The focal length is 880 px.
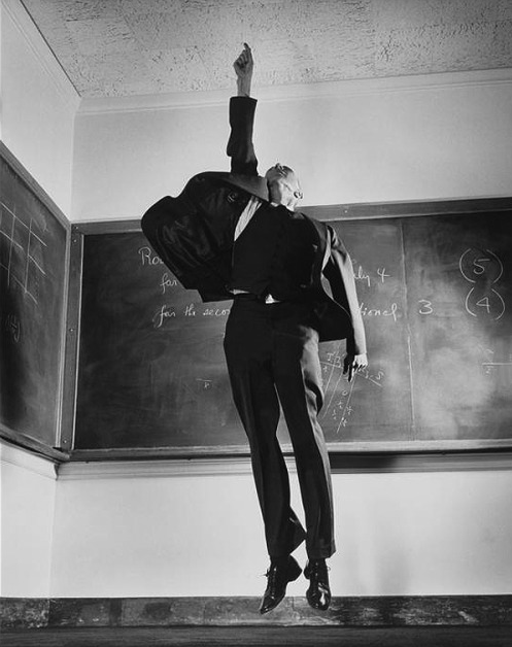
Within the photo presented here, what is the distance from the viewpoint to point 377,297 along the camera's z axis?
4488 millimetres

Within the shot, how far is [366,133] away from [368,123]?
60mm

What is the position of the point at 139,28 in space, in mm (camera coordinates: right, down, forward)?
(-572, -1451, 4348)

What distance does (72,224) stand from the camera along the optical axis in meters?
4.74

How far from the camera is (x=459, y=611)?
404 cm

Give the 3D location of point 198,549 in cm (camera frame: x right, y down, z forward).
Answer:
(-28, 109, 426)

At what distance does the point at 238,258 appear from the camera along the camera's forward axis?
3.43m

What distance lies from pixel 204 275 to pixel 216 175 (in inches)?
15.5

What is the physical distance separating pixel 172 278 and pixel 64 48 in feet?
4.22

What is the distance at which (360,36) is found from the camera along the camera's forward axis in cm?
441

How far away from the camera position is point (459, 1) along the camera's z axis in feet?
13.7

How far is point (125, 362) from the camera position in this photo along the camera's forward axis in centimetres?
454

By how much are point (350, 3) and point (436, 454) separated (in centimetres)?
218

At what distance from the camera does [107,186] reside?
4.78 m

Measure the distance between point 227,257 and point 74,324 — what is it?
1417 mm

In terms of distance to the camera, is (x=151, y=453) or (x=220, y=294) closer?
(x=220, y=294)

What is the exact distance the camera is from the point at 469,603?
4046mm

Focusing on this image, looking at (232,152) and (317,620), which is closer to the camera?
(232,152)

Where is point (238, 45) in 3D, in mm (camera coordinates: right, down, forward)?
(-89, -1410, 4492)

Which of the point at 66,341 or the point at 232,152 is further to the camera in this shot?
the point at 66,341

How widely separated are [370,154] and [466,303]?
0.94 meters
